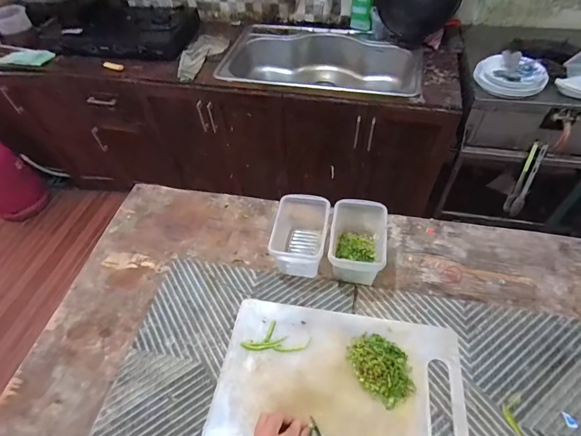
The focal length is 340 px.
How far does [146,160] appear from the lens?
75.42 inches

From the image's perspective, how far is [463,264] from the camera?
70.5cm

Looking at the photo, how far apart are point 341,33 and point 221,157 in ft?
2.68

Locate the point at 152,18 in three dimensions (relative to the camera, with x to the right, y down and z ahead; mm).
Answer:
(-629, -911, 1569)

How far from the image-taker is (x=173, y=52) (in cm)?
154.4

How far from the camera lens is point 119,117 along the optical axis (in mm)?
1778

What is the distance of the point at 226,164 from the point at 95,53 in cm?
76.2

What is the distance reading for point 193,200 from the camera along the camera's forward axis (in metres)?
0.87

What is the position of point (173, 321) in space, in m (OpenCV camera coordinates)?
(-0.228, 0.200, 0.666)

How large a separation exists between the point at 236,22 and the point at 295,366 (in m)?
1.73

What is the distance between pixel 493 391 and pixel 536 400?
0.206 ft

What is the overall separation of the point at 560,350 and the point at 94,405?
79.5 cm

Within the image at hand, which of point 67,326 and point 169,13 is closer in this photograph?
point 67,326

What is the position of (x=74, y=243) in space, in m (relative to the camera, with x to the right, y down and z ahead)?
(-1.209, 0.141, 1.922)

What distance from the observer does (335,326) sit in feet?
2.07

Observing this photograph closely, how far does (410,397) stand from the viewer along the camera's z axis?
551mm

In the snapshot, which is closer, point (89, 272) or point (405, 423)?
point (405, 423)

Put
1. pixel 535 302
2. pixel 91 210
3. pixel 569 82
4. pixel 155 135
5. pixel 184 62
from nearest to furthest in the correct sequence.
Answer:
pixel 535 302 < pixel 569 82 < pixel 184 62 < pixel 155 135 < pixel 91 210

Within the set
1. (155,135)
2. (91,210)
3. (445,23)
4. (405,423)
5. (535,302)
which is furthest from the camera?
(91,210)

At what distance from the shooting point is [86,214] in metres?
2.04

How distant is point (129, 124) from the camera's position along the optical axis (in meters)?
1.80

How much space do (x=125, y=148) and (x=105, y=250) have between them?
1.28 m

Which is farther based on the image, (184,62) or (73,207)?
(73,207)
